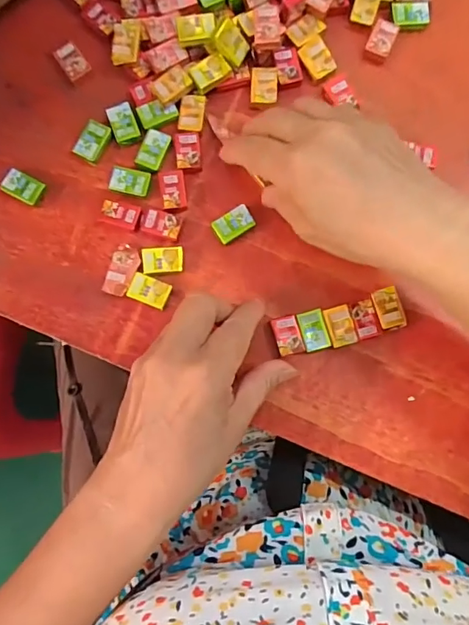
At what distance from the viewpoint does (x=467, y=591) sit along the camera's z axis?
221 mm

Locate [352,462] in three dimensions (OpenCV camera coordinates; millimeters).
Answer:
(76, 96, 298)

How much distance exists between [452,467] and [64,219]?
0.991 ft

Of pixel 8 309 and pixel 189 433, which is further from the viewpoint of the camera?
pixel 8 309

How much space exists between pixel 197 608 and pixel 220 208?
23.1cm

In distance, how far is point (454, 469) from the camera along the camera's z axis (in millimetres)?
297

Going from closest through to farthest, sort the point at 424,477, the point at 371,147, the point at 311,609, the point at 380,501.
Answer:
the point at 311,609 → the point at 371,147 → the point at 424,477 → the point at 380,501

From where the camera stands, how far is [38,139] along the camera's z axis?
1.034ft

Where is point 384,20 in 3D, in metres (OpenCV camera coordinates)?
(0.104, -0.202, 0.319)

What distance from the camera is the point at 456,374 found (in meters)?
0.30

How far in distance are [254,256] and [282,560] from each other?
0.18 m

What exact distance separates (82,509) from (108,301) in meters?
0.13

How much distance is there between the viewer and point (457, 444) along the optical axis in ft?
0.98

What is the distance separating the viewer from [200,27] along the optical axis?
302 mm

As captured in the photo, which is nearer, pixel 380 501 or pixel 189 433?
pixel 189 433

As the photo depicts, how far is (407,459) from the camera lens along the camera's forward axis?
0.30m

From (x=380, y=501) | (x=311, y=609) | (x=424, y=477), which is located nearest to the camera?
(x=311, y=609)

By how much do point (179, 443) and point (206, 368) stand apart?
40 millimetres

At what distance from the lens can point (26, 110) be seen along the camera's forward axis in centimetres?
31.6

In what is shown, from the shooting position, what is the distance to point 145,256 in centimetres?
30.2

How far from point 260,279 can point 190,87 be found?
0.447 ft

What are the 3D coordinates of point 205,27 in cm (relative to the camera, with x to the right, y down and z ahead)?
(-1.9, -18.6, 30.3)

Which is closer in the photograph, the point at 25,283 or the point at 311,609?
the point at 311,609
